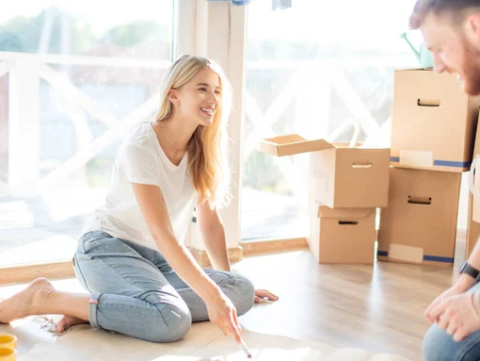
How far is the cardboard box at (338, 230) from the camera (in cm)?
303.7
